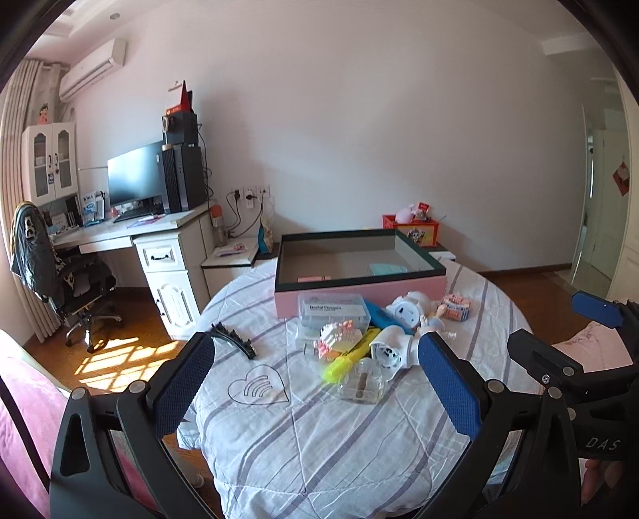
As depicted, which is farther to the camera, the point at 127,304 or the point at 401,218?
the point at 127,304

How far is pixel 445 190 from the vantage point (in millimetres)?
1519

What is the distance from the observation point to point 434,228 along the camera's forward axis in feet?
4.624

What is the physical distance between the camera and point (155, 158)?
4.014 ft

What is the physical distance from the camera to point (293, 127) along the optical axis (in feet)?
4.443

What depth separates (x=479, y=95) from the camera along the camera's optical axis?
1.219 m

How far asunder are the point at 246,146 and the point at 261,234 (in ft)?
1.897

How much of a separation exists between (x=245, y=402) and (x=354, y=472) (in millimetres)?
133

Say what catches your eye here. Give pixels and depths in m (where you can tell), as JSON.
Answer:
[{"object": "brick cake", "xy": [339, 333], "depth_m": 0.265}, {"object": "yellow highlighter", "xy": [347, 361], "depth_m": 0.258}, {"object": "clear bottle", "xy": [361, 385]}, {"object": "pink box", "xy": [361, 289], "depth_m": 0.361}, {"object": "office chair", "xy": [68, 279]}, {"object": "clear floss case", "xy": [331, 313]}]

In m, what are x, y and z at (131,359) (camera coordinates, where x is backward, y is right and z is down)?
(-1.103, -1.114, 0.587)

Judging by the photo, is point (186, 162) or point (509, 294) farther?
point (509, 294)

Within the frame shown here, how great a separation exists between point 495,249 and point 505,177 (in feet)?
2.058

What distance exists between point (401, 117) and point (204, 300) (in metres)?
1.665

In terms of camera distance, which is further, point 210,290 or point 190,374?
point 210,290

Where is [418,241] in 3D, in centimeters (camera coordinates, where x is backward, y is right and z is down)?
(-143.5, 65.0, -13.5)

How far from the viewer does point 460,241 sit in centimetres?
167.3

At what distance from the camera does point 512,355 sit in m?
0.096

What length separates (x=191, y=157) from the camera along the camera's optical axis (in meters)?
1.180
